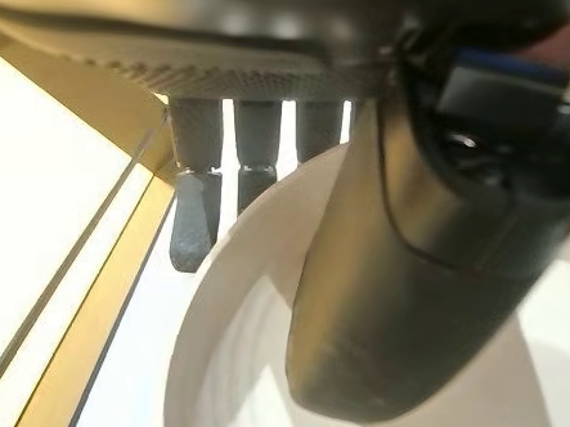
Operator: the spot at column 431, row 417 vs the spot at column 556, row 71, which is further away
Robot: The spot at column 431, row 417.
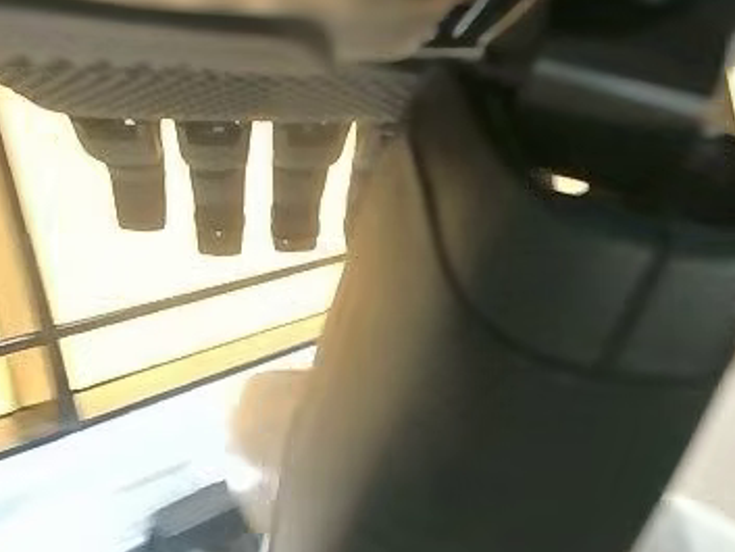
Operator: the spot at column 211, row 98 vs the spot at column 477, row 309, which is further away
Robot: The spot at column 211, row 98.
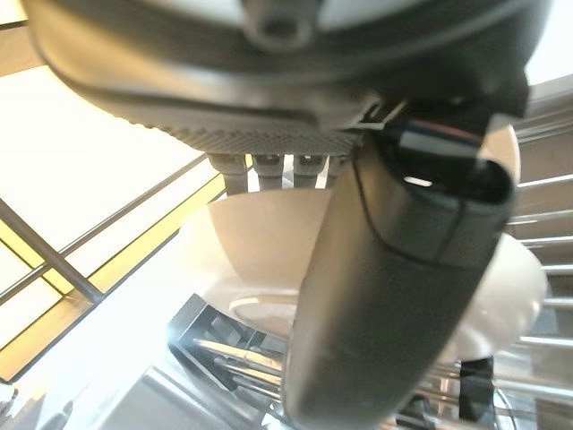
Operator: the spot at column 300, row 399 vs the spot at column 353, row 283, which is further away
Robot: The spot at column 300, row 399.
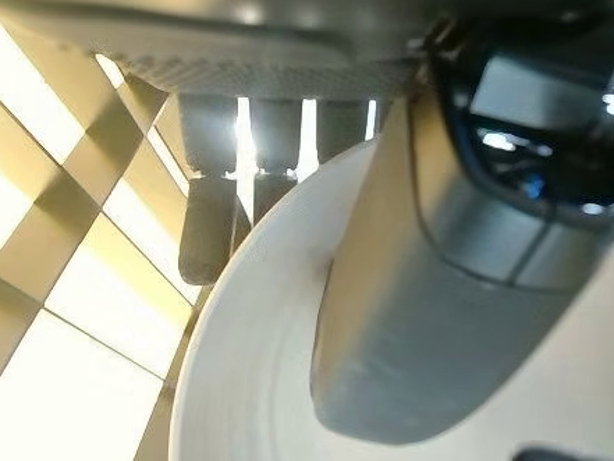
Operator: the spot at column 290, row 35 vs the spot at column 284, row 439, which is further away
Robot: The spot at column 284, row 439.
